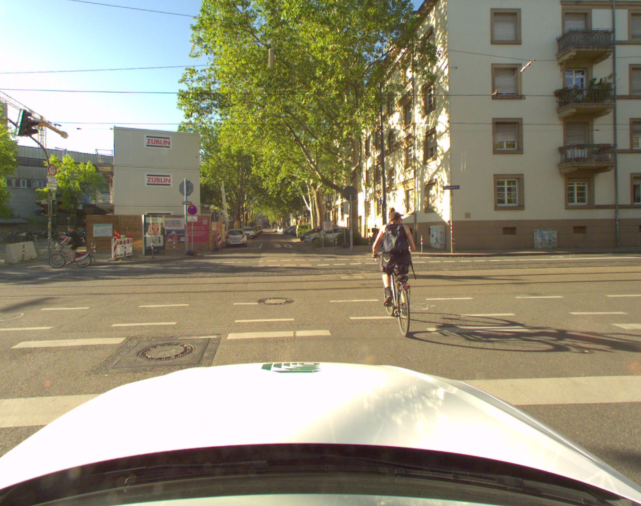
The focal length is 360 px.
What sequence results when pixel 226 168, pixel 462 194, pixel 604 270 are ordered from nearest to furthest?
pixel 604 270, pixel 462 194, pixel 226 168

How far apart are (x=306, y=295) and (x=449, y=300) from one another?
296 cm

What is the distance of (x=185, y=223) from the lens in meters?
24.3

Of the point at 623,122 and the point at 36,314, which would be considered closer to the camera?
the point at 36,314

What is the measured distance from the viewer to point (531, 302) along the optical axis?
24.7 ft

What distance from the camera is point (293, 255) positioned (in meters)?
19.9

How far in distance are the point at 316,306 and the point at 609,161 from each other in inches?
868

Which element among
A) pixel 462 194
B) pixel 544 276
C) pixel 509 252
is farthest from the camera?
pixel 462 194

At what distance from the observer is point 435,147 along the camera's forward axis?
22.9 meters

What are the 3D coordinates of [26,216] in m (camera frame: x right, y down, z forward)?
(-49.75, -6.03, 54.83)

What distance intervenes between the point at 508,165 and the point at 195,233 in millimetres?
20148

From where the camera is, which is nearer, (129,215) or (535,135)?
(535,135)

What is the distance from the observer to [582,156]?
2099 cm

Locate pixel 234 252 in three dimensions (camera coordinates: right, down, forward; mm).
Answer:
(-5750, -76, 22906)

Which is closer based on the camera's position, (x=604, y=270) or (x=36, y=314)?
(x=36, y=314)

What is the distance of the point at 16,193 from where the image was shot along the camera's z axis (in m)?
53.6

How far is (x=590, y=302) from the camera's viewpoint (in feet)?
24.9

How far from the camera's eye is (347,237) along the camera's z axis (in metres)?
25.2

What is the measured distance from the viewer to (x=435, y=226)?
22008 millimetres

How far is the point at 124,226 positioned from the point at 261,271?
15.2 m

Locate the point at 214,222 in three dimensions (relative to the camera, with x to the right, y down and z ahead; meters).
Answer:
(-8.51, -2.37, 27.28)

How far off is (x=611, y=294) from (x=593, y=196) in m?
17.1

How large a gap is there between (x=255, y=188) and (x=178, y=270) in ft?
193
